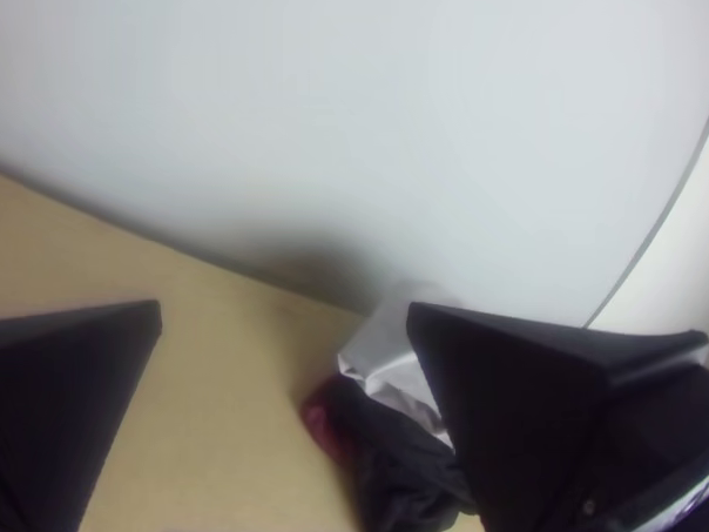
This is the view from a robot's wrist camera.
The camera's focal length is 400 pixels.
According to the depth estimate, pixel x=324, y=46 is 48.7 centimeters from the camera.
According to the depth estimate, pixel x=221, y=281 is 54.9 centimeters from the camera.
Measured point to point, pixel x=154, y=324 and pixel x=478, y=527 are 46.0 centimeters apart.
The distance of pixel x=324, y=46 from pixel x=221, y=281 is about 35.9 centimeters.
